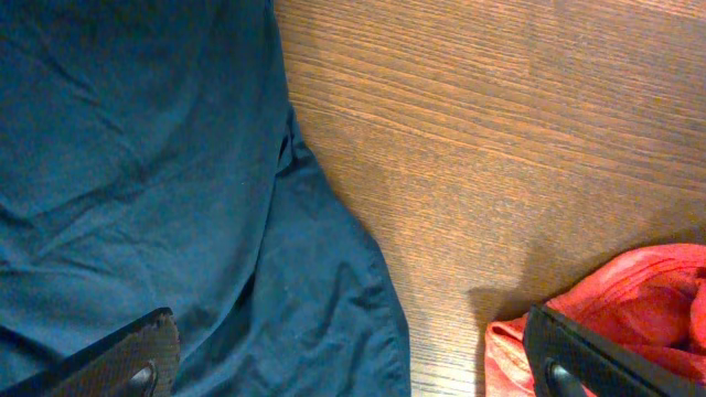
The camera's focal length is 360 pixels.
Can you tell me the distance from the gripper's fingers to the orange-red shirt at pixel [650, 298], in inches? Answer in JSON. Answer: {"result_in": 8.4}
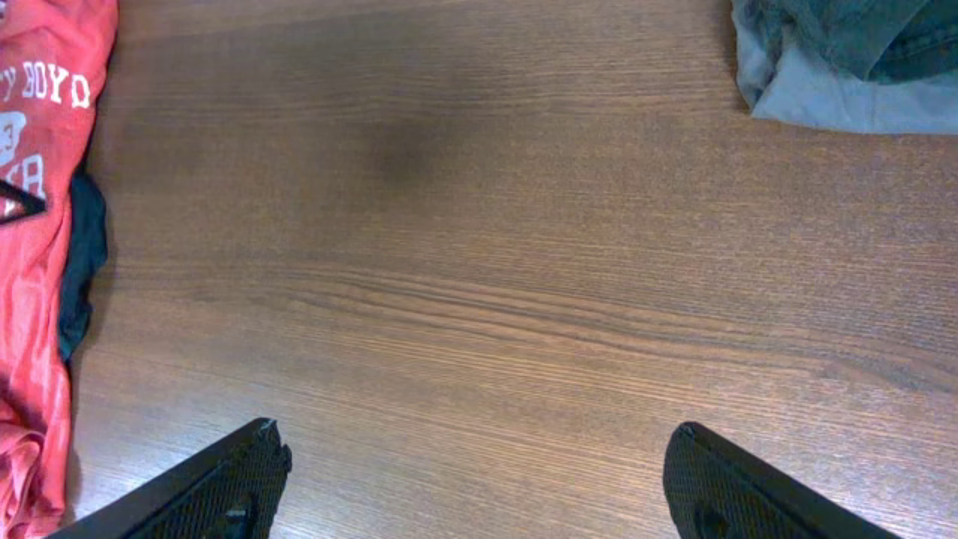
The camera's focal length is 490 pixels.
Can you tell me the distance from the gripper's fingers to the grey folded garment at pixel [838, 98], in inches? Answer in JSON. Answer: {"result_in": 12.5}
